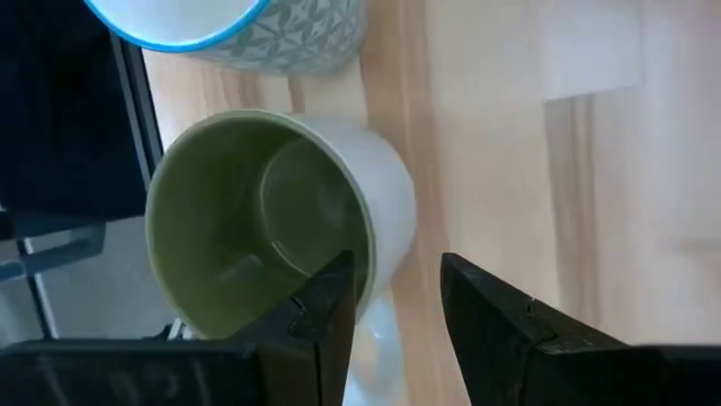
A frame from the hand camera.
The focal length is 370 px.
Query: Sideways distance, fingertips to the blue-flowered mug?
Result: 4.0 cm left
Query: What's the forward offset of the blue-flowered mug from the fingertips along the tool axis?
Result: 2.6 cm
